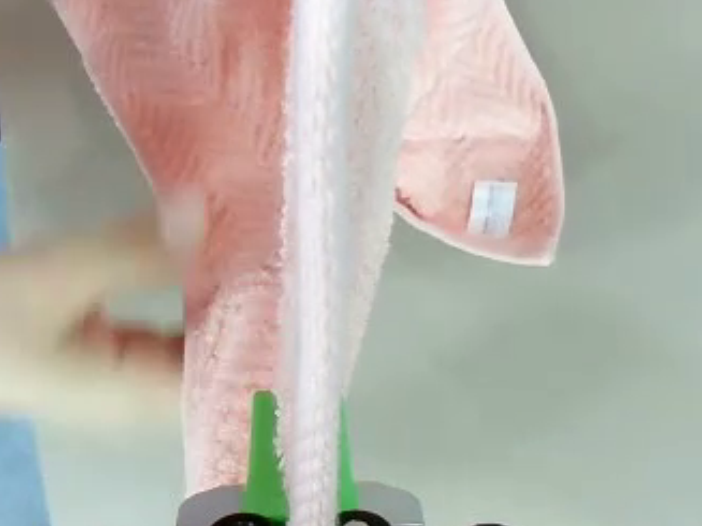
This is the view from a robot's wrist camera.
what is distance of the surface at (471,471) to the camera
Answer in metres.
0.527
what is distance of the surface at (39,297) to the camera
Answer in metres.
0.294
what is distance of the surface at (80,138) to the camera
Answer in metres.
0.502
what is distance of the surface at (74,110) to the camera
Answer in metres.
0.496
